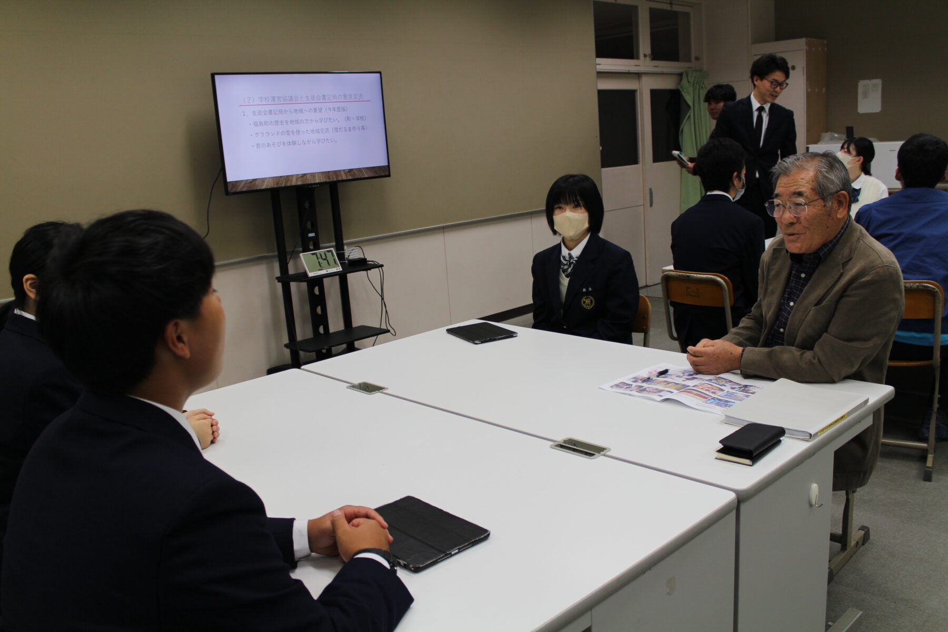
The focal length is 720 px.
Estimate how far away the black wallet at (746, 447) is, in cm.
142.4
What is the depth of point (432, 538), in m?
1.207
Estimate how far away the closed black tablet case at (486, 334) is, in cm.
259.6
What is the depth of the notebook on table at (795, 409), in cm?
161.1
